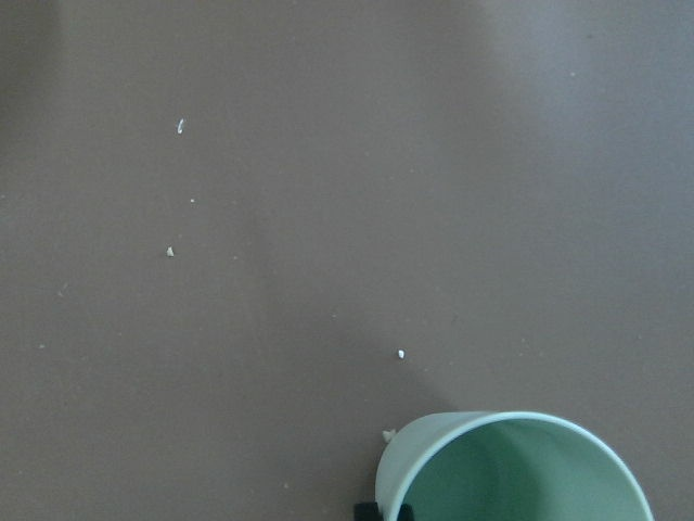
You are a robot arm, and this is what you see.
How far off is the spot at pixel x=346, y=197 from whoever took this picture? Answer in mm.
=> About 235 millimeters from the camera.
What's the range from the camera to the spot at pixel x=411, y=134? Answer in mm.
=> 241 millimeters.
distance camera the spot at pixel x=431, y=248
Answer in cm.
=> Around 23.3 centimeters.
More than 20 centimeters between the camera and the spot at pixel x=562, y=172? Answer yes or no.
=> Yes.
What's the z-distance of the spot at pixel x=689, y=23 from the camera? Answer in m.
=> The spot at pixel x=689, y=23 sits about 0.256 meters away.
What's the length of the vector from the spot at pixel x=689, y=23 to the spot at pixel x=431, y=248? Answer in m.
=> About 0.180 meters apart.
